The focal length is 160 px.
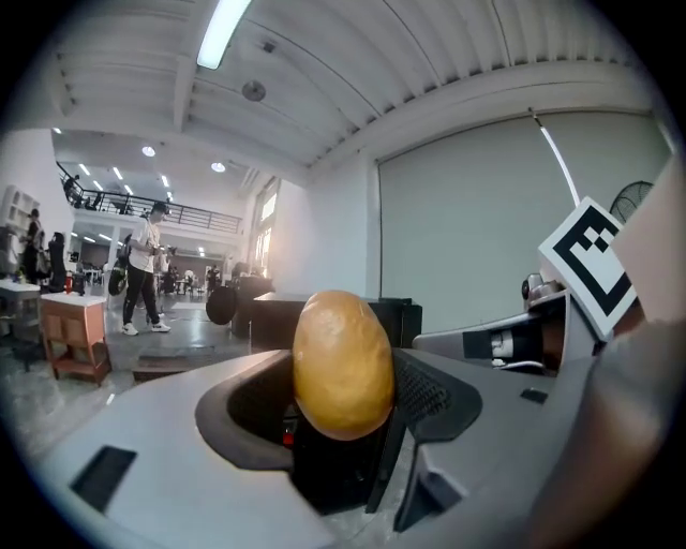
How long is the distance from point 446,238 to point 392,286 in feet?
2.280

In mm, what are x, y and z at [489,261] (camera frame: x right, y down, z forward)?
(1184, -92, 1036)

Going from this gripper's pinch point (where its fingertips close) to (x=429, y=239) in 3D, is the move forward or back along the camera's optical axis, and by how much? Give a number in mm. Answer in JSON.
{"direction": "forward", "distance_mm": 1303}

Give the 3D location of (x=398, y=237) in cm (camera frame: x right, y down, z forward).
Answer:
(60.3, -37.2, 164.9)

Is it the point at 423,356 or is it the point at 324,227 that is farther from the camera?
the point at 324,227

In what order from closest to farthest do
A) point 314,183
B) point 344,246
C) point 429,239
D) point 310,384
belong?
point 310,384
point 429,239
point 344,246
point 314,183

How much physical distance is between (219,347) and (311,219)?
7.506 ft

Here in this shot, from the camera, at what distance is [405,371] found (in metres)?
0.074

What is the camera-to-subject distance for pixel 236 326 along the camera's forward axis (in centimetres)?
216.9

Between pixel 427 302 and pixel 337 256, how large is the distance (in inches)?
44.18

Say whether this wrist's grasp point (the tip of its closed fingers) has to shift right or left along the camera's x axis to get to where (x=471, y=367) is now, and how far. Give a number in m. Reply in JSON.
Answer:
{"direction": "right", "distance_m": 0.048}

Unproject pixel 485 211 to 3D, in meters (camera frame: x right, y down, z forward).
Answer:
(1.233, -0.522, 1.079)

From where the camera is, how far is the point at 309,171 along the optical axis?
2614mm

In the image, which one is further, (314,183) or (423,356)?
(314,183)

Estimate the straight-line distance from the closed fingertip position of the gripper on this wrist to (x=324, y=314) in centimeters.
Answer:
4.2

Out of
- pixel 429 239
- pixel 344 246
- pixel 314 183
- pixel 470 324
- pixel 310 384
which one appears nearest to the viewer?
pixel 310 384

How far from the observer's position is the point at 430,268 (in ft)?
4.534

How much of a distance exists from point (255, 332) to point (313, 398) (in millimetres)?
337

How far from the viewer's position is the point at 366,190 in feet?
5.761

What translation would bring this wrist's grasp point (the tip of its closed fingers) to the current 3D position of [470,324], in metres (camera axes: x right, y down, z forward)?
(1.035, 0.368, 0.975)

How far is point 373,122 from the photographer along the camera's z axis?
164.8cm

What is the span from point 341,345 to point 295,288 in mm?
2598

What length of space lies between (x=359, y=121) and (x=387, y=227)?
1.485m

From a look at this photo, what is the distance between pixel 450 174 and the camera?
4.283ft

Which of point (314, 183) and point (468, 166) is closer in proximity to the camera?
point (468, 166)

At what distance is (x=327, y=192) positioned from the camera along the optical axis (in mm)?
2284

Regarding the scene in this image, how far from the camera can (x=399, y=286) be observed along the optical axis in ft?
5.165
